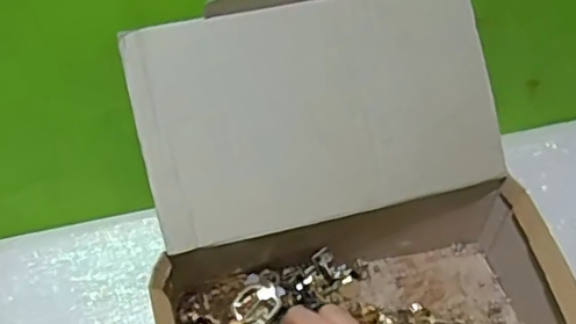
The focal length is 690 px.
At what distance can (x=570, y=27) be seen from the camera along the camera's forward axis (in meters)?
0.753

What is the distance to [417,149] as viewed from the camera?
2.083 ft

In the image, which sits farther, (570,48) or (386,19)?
(570,48)

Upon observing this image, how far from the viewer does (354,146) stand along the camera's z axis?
24.79 inches

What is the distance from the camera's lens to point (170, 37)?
597 mm

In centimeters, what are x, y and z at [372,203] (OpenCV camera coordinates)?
(7.5, 3.7, 61.6)

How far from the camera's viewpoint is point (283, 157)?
62.0 cm

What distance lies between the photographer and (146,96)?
1.914ft

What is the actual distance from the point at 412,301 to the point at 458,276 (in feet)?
0.184

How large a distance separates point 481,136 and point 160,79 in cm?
29.0

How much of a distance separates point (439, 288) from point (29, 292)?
1.334ft

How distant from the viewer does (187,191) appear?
0.584 metres

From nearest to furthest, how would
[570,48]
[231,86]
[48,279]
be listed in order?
[231,86], [48,279], [570,48]

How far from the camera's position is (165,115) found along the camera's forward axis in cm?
58.8

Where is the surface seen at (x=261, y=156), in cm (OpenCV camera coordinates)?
(-2.3, -0.5, 61.5)

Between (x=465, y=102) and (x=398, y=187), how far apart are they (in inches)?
3.83

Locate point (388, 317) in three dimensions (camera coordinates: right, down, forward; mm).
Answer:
(93, 144, 637)

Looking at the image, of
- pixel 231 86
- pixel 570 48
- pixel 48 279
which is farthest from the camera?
pixel 570 48

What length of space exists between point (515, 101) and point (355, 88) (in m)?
0.283

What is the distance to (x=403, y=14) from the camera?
2.074ft

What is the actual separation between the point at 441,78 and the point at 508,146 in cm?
22.2

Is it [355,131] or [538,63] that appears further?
[538,63]
